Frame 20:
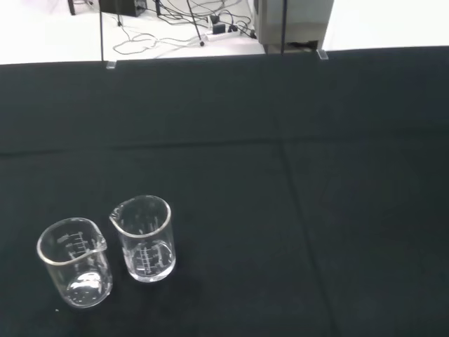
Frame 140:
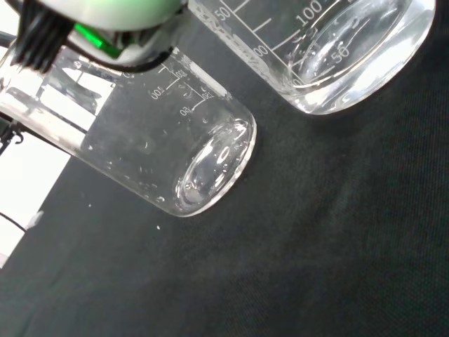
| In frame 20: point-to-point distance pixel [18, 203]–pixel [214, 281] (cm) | 33 |
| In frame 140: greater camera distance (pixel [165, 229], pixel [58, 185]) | pixel [58, 185] |
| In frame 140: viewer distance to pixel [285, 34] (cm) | 13 |
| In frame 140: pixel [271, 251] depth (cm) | 14 |
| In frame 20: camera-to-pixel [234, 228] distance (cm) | 62 |
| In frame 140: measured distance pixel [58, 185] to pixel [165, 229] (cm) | 33 |
